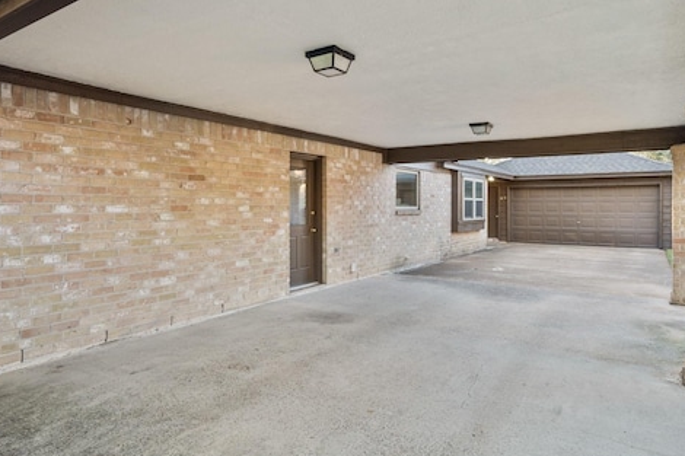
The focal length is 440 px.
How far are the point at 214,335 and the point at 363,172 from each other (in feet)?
14.7

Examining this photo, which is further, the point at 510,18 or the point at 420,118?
the point at 420,118

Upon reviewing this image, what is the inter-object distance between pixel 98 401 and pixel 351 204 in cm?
540

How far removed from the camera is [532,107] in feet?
16.3

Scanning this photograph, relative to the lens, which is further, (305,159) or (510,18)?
(305,159)

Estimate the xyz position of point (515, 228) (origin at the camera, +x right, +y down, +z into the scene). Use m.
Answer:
(6.36, -0.02, 16.03)

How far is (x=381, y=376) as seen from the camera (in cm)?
366

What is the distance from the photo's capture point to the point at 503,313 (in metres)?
5.71

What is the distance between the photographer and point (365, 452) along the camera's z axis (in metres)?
2.56

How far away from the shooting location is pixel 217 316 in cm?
558

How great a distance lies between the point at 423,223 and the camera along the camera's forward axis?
417 inches

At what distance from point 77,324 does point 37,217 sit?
3.52ft

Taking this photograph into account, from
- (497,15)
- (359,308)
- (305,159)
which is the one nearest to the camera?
(497,15)

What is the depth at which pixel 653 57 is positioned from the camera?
3283 mm

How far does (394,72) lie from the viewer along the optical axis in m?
3.78

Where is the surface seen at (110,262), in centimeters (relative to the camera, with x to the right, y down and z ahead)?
(-234, 34, 452)

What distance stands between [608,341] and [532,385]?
1.66 metres

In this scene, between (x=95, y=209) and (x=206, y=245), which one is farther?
(x=206, y=245)

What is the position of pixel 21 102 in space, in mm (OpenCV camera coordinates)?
(-2813, -1105, 3873)

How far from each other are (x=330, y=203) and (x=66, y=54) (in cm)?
458

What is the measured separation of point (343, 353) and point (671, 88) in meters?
4.06

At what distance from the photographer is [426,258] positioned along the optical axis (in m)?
10.7

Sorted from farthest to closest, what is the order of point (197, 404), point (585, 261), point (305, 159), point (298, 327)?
1. point (585, 261)
2. point (305, 159)
3. point (298, 327)
4. point (197, 404)
